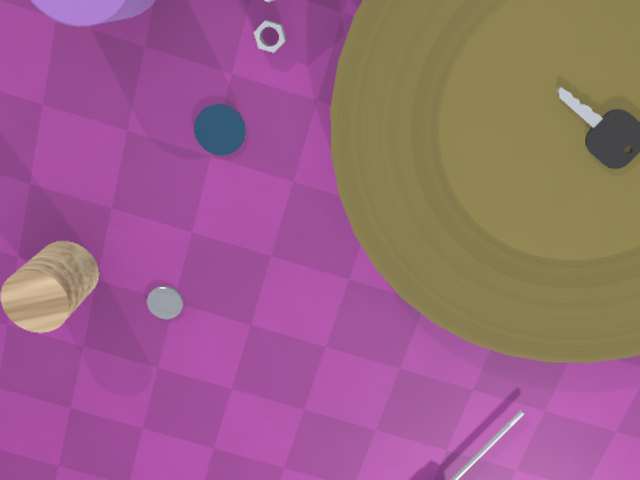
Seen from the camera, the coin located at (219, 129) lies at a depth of 33.5cm.
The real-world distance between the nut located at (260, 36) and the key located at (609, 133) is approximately 16.9cm.
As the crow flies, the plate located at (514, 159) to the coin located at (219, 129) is 14.4cm.
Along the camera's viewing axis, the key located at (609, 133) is 31.6cm out.
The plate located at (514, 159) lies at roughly 32.7cm from the camera.
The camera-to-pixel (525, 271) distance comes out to 34.5cm.
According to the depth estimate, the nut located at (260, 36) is 31.4cm from the camera.
